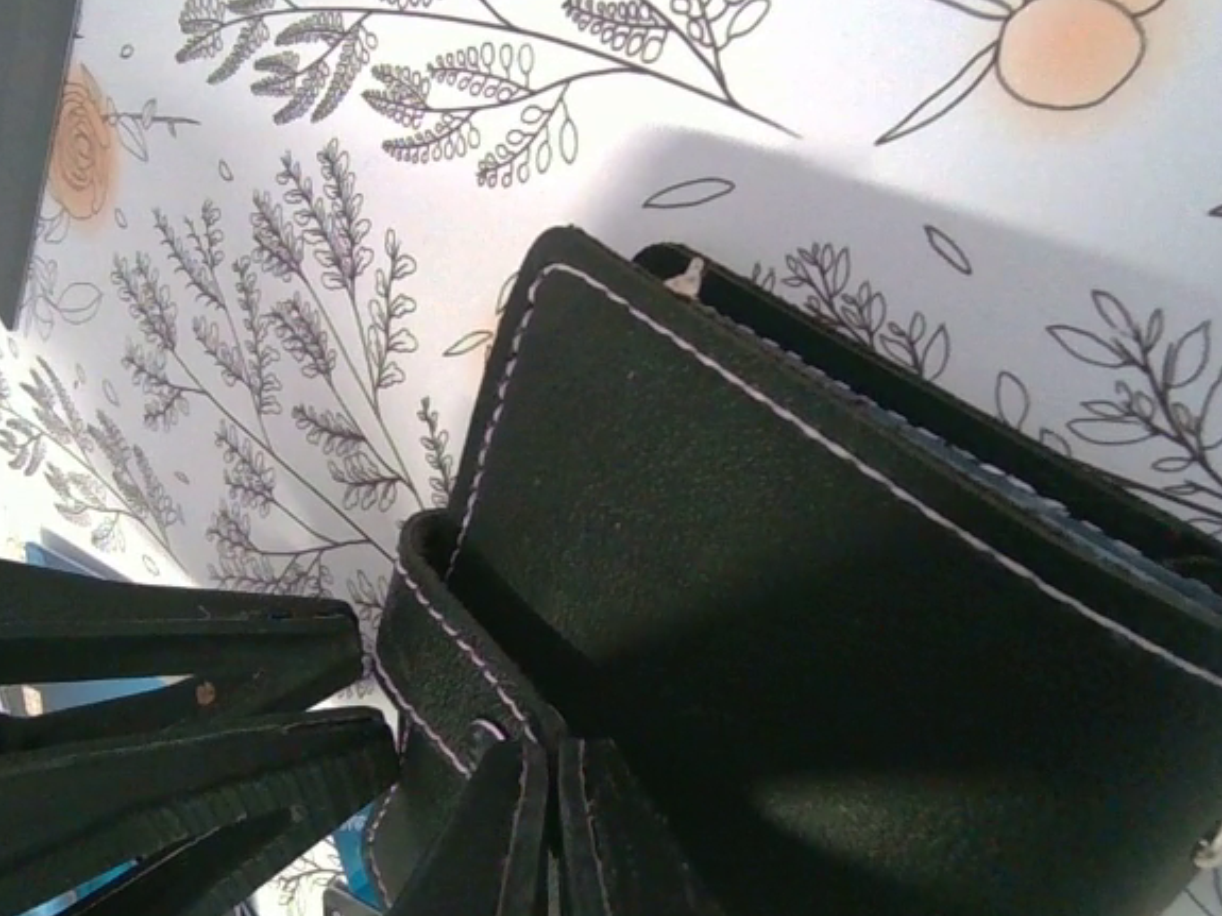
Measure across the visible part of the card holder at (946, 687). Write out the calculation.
True size ≈ 7.9 cm
Opposite edges: (434, 512), (1162, 909)
Size in the image = √((1162 - 434)² + (909 - 512)²) = 829 px
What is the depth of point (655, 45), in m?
0.097
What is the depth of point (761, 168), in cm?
9.3
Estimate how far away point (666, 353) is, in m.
0.084
